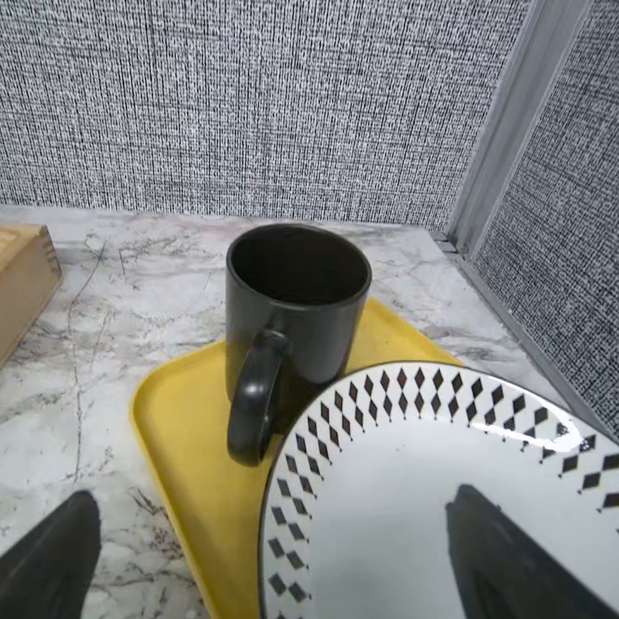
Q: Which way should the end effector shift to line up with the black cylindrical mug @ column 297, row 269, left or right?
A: In the photo, the black cylindrical mug @ column 297, row 269 is found to the right of the gripper.
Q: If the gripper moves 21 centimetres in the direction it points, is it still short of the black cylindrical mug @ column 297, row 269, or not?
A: No.
